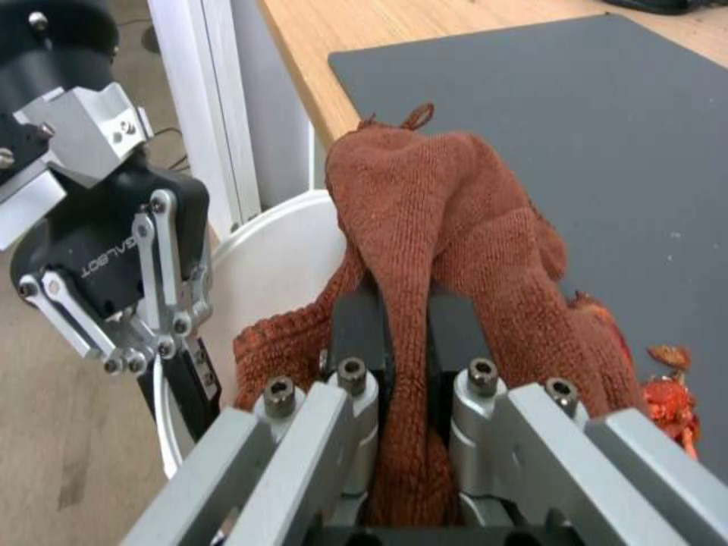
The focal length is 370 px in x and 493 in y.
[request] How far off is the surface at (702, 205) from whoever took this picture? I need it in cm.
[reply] Roughly 25.0 cm
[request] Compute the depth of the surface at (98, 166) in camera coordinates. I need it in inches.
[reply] Roughly 7.0 in
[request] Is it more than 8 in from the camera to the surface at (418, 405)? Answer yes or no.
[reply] No
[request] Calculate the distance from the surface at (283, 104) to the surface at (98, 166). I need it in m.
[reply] Roughly 0.833 m
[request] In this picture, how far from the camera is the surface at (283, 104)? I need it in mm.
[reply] Roughly 954 mm
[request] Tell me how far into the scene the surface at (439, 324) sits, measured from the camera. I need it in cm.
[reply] Roughly 10.7 cm
